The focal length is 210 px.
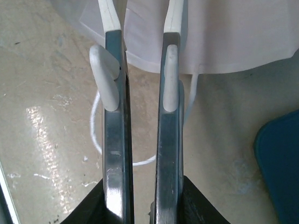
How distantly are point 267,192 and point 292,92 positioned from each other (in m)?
0.125

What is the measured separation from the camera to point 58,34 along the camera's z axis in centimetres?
24.4

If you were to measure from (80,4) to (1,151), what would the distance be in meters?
0.192

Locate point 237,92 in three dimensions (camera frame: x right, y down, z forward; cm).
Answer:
(10.5, -2.3, 25.9)

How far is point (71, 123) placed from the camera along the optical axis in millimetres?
239

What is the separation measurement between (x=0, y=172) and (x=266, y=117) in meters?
0.316

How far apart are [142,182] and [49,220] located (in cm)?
11.2

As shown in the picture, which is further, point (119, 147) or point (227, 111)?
point (227, 111)

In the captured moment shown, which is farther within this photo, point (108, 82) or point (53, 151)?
point (53, 151)

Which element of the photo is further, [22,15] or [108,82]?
[22,15]

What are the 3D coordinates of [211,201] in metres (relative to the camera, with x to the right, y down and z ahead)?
(0.072, 0.104, 0.247)

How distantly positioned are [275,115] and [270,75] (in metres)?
0.049

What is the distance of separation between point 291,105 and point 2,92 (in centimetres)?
34.3

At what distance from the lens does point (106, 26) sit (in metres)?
0.091

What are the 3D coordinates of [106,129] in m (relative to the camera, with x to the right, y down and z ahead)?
(-0.016, 0.006, 0.079)

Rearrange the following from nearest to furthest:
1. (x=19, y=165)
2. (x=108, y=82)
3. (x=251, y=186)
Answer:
(x=108, y=82), (x=19, y=165), (x=251, y=186)

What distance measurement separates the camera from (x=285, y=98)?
26.4 cm

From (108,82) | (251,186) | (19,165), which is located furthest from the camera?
(251,186)

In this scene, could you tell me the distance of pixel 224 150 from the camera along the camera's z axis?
25.3 centimetres

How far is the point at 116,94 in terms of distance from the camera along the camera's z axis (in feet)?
0.260

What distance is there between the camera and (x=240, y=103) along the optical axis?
0.848 feet

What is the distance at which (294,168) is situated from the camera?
25.4 cm

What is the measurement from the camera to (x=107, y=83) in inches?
2.96
